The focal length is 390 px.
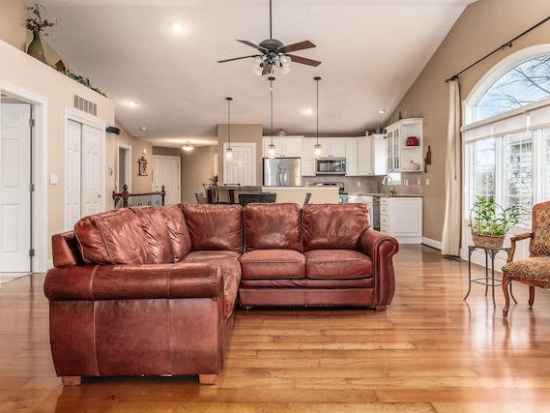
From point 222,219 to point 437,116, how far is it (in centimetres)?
464

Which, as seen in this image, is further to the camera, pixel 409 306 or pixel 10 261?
pixel 10 261

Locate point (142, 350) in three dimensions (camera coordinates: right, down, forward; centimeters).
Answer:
(-69, 75, 204)

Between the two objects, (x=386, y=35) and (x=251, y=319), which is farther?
(x=386, y=35)

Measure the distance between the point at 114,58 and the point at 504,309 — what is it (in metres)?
6.91

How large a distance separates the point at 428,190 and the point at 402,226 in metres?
0.87

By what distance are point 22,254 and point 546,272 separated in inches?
221

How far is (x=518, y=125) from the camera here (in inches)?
177

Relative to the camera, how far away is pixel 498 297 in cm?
366

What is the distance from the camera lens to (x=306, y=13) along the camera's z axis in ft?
18.7

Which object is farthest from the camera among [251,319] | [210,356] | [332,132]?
[332,132]

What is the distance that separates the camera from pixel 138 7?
18.4ft

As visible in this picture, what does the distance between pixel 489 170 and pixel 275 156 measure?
5.50m

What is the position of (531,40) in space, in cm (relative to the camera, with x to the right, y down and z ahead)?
(283, -184, 419)

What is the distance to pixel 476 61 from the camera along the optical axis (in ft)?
17.4

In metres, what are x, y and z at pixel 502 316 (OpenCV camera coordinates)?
(1.85, 0.90, 3.09)

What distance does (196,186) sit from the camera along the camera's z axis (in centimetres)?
1310

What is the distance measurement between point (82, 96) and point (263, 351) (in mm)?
5087

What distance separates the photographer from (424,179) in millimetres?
7247

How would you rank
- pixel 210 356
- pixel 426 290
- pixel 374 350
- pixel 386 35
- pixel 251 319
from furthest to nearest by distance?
pixel 386 35 → pixel 426 290 → pixel 251 319 → pixel 374 350 → pixel 210 356

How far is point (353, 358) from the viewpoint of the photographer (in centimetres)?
235

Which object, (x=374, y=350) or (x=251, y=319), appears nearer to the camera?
(x=374, y=350)

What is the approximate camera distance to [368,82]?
7.71 metres
